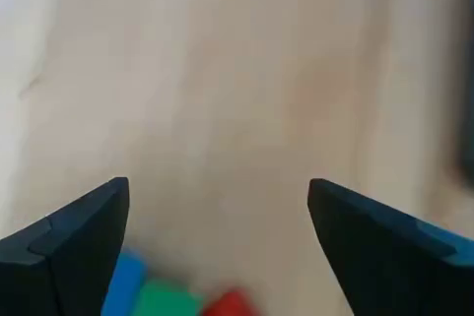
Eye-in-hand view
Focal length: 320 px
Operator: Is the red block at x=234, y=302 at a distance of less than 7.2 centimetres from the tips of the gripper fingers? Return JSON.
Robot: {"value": false}
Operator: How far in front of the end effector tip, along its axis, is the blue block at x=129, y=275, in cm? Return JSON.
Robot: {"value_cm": 2.8}
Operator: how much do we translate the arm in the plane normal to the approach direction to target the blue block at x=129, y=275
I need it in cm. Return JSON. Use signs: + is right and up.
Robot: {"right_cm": -4.0, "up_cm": -5.9}
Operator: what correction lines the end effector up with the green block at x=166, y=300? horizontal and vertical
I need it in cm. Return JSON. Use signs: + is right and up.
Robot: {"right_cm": -2.2, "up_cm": -6.9}
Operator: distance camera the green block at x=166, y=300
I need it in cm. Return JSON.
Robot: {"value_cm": 15.3}
